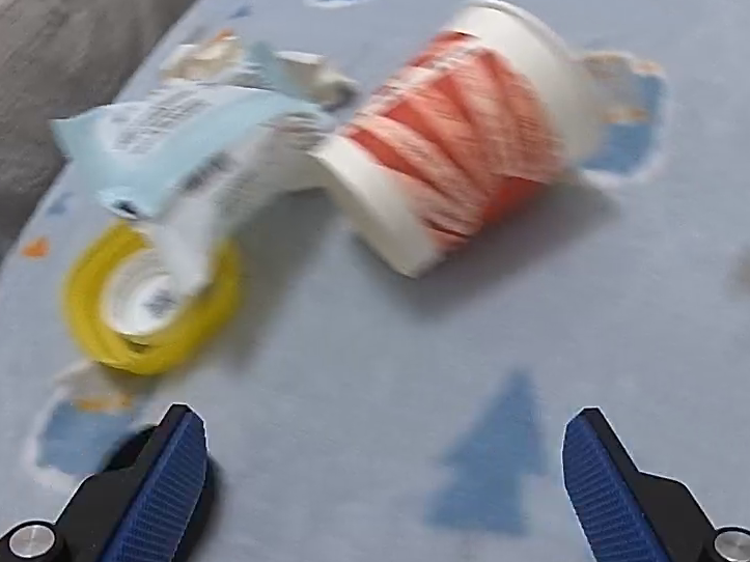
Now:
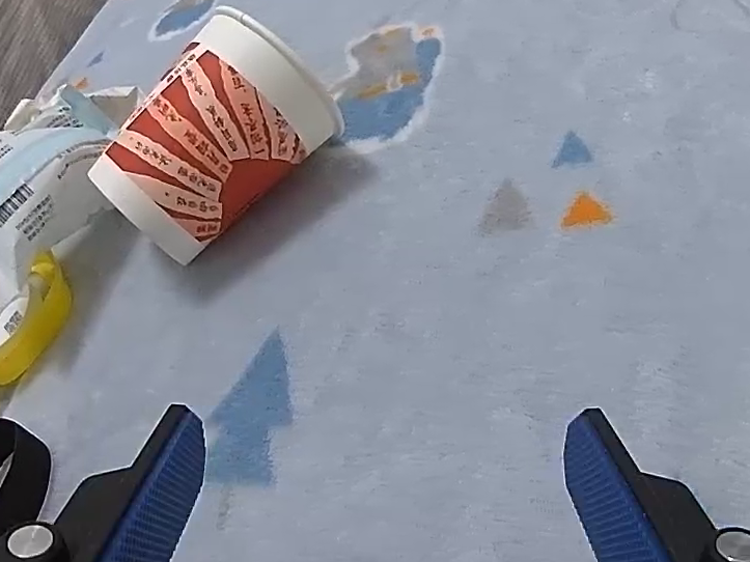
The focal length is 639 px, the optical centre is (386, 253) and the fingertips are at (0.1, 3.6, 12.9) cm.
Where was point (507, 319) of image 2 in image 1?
out of view
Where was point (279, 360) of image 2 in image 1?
[529, 401]
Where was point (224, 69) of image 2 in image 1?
[509, 75]
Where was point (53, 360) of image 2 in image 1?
[218, 357]
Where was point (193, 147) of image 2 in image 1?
[466, 154]
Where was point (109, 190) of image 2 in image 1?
[355, 180]
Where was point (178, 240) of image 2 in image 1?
[414, 249]
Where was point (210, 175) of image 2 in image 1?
[477, 187]
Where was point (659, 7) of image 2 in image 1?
out of view
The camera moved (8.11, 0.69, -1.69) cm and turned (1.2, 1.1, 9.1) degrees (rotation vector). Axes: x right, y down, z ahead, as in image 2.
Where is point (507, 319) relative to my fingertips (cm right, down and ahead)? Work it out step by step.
In image 1: out of view, so can't triangulate
Depth ≈ 18.7 cm
Right of the camera = (x - centre x) * depth / focal length = (507 - 386) * 18.7 / 639 = 3.5 cm
Down from the camera = (y - centre y) * depth / focal length = (319 - 253) * 18.7 / 639 = 1.9 cm
Offset = (right, down, depth) - fingertips = (3.5, 1.9, 18.7) - (0.1, 3.6, 12.9) = (3.4, -1.7, 5.8) cm
Between the fingers? no
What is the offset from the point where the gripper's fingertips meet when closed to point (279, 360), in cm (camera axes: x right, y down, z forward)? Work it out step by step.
In image 1: (529, 401)
Lens distortion: small
Without the rotation = (529, 401) rotated by (-1.2, -1.1, -9.1) degrees = (539, 391)
Shift in x = 539 - 279 = 260 px
Pixels from centre = 539 - 386 = 153 px
Depth = (focal length * move right - pixels from centre * move ahead) / shift = (639 * 8.11 - 153 * (-1.69)) / 260 = (5182.29 - (-258.57)) / 260 = 5440.86 / 260 = 20.9 cm
Right of the camera = (x - centre x) * depth / focal length = (279 - 386) * 20.9 / 639 = -3.5 cm
Down from the camera = (y - centre y) * depth / focal length = (360 - 253) * 20.9 / 639 = 3.5 cm
Offset = (right, down, depth) - fingertips = (-3.5, 3.5, 20.9) - (0.1, 3.6, 12.9) = (-3.6, -0.1, 8.0) cm
Between the fingers? no
